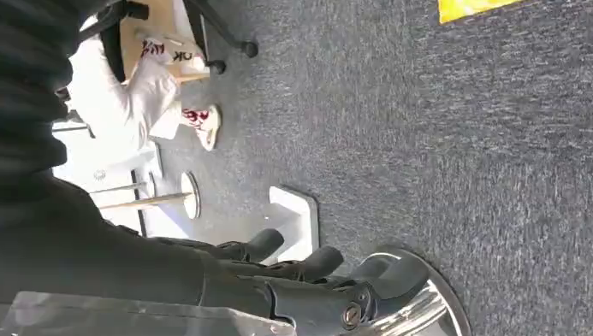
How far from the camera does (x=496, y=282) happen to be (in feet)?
2.251

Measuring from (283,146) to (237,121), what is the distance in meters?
0.457

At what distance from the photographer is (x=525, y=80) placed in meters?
0.588

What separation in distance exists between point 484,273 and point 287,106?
2.726 feet

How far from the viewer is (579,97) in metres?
0.524

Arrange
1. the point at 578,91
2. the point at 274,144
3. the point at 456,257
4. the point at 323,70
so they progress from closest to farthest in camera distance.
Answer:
1. the point at 578,91
2. the point at 456,257
3. the point at 323,70
4. the point at 274,144

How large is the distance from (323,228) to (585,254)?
2.518 ft

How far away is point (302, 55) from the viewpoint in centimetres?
116.8

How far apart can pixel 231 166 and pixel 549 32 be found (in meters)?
1.553

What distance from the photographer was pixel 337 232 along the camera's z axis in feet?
3.759

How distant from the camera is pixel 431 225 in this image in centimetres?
80.7

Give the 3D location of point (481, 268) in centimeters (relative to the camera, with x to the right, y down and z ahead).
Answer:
(36.7, 20.1, 71.2)

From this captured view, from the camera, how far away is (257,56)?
1.440 m

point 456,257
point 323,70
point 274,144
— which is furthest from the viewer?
point 274,144

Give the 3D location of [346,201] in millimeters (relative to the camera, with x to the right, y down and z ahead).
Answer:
(147, 99, 1084)

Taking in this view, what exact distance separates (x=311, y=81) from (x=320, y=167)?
0.266m

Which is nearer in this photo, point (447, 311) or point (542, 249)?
point (542, 249)

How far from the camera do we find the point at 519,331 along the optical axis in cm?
65.6

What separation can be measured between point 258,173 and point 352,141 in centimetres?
68.7

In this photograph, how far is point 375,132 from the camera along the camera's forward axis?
92.8 cm

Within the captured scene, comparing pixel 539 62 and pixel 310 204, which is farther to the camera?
pixel 310 204

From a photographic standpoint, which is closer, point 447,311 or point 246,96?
point 447,311

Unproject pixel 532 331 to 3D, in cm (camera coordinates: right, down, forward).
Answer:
(42.4, 29.4, 63.4)
